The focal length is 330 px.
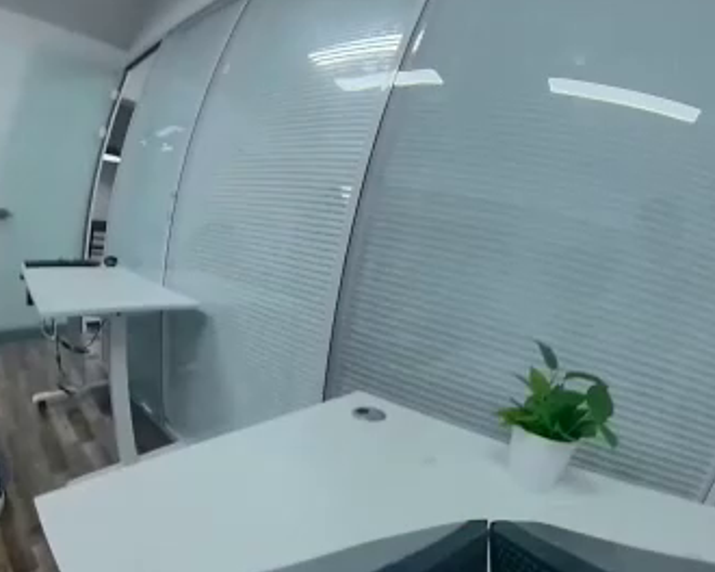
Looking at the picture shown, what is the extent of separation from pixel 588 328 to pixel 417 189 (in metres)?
0.55

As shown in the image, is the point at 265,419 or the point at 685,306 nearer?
the point at 685,306

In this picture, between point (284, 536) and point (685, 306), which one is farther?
point (685, 306)

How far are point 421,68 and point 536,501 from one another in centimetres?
109.2

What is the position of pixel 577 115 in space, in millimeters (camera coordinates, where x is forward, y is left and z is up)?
(641, -470, 436)

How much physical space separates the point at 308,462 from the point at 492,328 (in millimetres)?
504

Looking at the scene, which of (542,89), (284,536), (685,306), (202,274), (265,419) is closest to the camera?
(284,536)

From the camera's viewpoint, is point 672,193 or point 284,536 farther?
point 672,193

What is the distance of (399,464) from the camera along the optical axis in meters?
0.43

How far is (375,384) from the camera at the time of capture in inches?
35.16

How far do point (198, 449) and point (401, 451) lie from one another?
0.30m

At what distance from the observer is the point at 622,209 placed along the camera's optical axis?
0.56m

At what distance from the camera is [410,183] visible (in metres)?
0.88

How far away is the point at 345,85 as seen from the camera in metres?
1.05

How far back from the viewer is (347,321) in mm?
958

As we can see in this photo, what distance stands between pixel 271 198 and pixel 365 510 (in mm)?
1054

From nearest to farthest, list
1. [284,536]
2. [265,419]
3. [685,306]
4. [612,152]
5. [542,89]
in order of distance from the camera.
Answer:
1. [284,536]
2. [685,306]
3. [612,152]
4. [542,89]
5. [265,419]

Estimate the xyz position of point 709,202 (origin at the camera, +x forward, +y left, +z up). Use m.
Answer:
(0.445, -0.711, 0.240)

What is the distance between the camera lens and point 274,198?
1178 mm

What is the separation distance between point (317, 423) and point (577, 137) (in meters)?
0.82

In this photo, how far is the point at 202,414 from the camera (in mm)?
1433

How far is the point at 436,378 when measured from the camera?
31.11 inches

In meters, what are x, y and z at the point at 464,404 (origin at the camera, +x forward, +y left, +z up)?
(0.740, -0.252, -0.289)
